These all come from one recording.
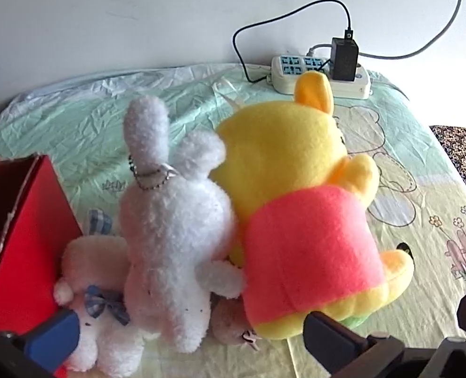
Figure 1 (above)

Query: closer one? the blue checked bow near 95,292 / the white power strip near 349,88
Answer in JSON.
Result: {"answer": "blue checked bow"}
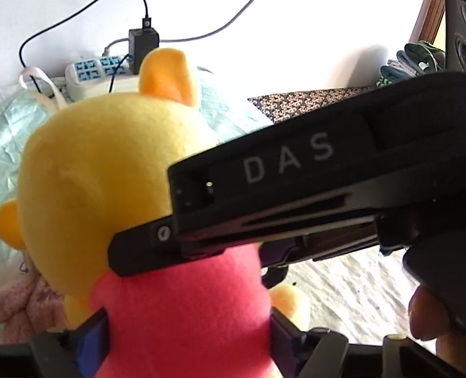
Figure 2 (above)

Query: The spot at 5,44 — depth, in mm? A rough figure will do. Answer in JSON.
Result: {"answer_mm": 422}
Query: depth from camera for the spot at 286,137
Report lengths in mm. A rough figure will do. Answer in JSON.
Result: {"answer_mm": 74}
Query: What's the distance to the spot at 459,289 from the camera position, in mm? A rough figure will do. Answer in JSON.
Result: {"answer_mm": 86}
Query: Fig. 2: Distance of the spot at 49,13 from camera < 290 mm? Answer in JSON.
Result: {"answer": false}
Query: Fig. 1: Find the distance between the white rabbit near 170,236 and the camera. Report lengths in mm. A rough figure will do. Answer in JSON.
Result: {"answer_mm": 205}
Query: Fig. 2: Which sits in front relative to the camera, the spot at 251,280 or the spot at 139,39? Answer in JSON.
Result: {"answer": "spot at 251,280"}
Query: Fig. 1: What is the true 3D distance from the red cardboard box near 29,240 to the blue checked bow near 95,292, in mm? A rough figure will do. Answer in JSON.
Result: {"answer_mm": 66}
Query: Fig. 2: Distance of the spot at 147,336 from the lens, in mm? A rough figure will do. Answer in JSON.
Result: {"answer_mm": 112}
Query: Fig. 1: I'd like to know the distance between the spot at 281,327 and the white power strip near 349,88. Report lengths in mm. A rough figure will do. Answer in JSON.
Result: {"answer_mm": 438}
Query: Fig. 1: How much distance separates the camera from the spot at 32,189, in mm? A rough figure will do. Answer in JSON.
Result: {"answer_mm": 223}
